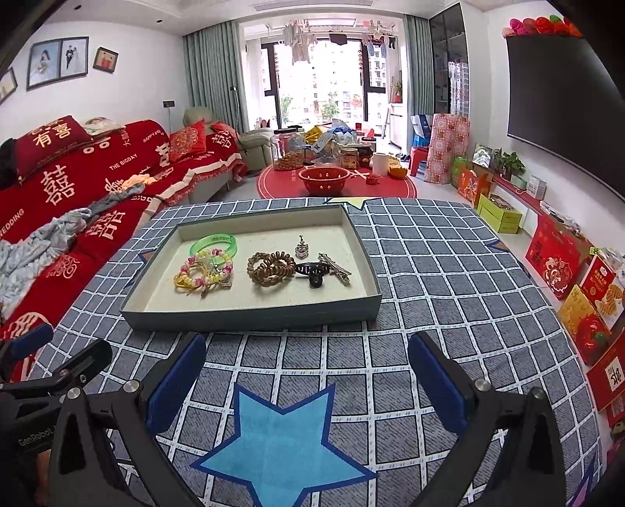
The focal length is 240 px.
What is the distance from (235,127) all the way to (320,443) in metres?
3.539

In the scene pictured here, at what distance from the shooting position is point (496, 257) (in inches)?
11.53

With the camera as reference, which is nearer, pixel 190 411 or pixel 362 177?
pixel 190 411

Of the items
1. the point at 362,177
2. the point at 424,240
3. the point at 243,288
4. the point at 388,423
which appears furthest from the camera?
the point at 362,177

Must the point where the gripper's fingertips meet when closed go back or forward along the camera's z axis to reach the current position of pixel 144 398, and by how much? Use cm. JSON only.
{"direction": "back", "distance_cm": 7.3}

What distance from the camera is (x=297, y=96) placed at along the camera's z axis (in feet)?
12.117

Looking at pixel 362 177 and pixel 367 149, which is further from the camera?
pixel 367 149

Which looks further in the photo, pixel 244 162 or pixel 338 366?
pixel 244 162

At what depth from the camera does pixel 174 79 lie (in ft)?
6.787

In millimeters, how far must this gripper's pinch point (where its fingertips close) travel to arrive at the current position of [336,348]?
94

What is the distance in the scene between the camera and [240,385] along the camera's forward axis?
0.185 m

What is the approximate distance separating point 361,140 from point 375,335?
4.382 ft

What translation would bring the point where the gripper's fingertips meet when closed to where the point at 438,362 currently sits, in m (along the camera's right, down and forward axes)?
(0.049, 0.000, -0.053)

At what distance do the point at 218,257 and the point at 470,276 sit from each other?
342 millimetres

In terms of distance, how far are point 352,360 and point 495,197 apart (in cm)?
209.3

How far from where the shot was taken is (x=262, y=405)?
0.170 metres

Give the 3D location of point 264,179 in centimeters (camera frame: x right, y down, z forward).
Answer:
(-18.8, -39.9, 103.6)

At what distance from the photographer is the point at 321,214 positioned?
1.250 ft

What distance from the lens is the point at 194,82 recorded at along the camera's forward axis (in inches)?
92.59

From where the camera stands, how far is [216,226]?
1.248ft

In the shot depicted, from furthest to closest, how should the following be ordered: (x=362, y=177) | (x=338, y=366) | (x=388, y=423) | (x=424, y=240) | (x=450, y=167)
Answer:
(x=450, y=167) → (x=362, y=177) → (x=424, y=240) → (x=338, y=366) → (x=388, y=423)

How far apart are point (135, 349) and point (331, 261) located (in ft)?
0.859

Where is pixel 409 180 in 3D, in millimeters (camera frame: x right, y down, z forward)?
(451, -377, 933)

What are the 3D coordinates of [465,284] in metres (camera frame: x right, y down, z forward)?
(0.203, 0.023, 0.259)

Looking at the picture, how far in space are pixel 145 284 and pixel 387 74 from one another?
16.365ft

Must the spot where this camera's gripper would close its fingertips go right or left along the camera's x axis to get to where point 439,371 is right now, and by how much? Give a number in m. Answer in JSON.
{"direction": "right", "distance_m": 0.048}

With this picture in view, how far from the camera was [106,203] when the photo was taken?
956 mm
